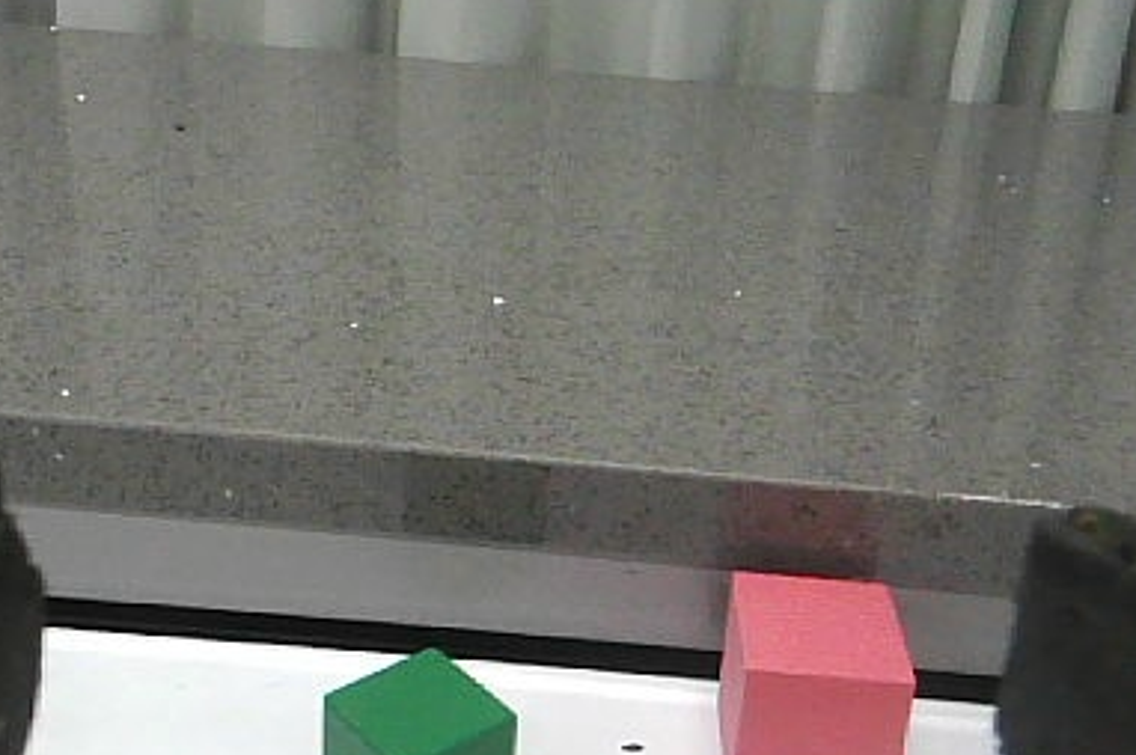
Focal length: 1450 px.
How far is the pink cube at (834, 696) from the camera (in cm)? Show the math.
Physical size ≈ 6.9 cm
Edge pixels: (719, 687), (912, 703)
Size in pixels = √((912 - 719)² + (703 - 687)²) = 194 px
Distance = focal length · physical size / size in pixels = 1450 · 6.9 / 194 = 51.6 cm
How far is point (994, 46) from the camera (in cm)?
116.8
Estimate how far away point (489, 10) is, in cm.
117.9
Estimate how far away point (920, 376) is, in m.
0.67
